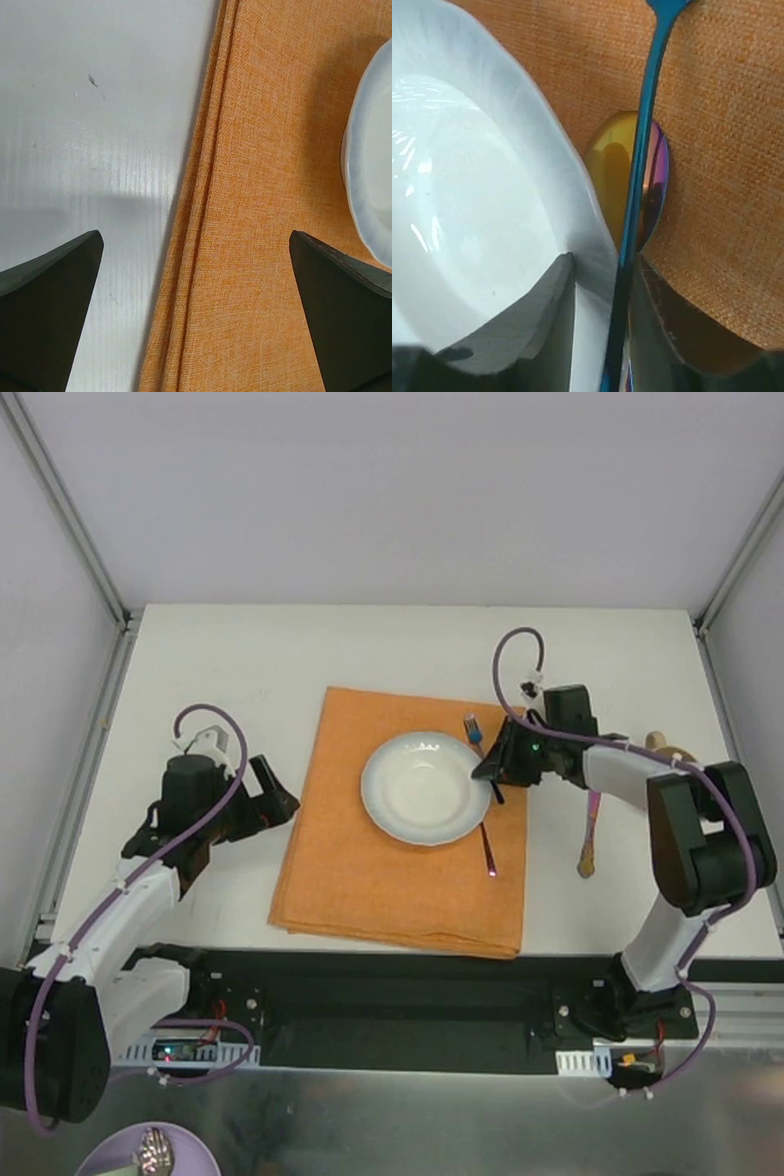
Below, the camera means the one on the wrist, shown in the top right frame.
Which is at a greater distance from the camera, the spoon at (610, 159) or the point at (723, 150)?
It would be the spoon at (610, 159).
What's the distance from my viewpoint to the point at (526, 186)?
That's 18.8 cm.
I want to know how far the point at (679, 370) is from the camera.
Roughly 6.1 cm from the viewpoint.
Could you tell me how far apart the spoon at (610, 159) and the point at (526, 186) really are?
roughly 4.4 cm
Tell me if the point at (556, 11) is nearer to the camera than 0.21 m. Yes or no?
Yes.
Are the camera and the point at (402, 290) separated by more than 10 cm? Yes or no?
Yes.
